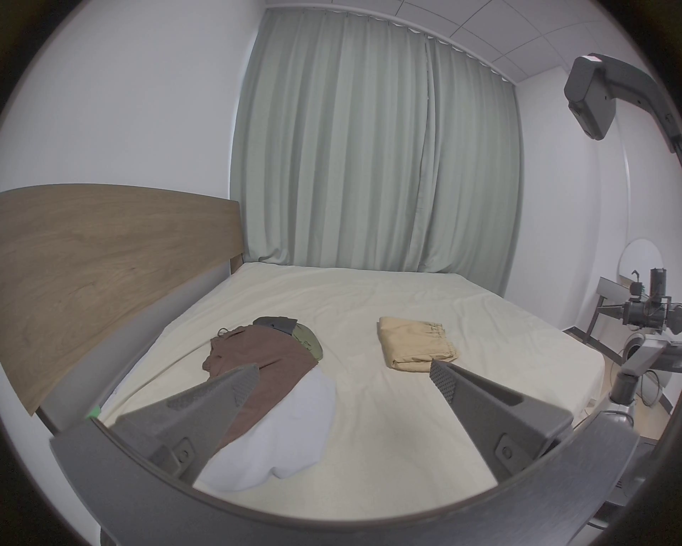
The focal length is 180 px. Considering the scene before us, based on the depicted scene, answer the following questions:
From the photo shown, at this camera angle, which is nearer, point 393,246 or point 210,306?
point 210,306

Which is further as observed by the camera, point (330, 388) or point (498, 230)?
point (498, 230)

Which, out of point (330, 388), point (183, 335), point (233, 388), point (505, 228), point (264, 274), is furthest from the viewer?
point (505, 228)

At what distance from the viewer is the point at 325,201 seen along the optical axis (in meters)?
1.31

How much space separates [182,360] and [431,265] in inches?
70.33

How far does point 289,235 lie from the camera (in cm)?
140.0

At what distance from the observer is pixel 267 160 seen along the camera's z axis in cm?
115.5

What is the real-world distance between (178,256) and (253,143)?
3.226ft

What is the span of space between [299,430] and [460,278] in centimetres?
178.0

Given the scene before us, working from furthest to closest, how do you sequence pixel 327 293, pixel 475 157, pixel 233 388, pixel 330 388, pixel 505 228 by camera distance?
pixel 505 228 → pixel 475 157 → pixel 327 293 → pixel 330 388 → pixel 233 388

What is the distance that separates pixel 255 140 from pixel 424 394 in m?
1.65

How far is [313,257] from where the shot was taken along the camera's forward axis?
147.1 centimetres

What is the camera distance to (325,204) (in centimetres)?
132.4

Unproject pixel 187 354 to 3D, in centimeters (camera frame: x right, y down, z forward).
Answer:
(-43.2, 22.8, 39.8)

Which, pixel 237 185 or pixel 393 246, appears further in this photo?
pixel 393 246

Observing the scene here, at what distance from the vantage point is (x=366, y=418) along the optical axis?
333mm

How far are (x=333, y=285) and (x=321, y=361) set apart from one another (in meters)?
0.61

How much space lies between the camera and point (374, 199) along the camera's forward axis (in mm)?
1386

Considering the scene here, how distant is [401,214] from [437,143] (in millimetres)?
709

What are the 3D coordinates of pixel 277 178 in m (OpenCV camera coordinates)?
(-0.463, -0.689, 1.212)

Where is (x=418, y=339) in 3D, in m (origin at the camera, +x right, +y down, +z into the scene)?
(0.250, 0.213, 0.551)

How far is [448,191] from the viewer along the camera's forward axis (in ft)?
4.57

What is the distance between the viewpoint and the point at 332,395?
1.247 ft
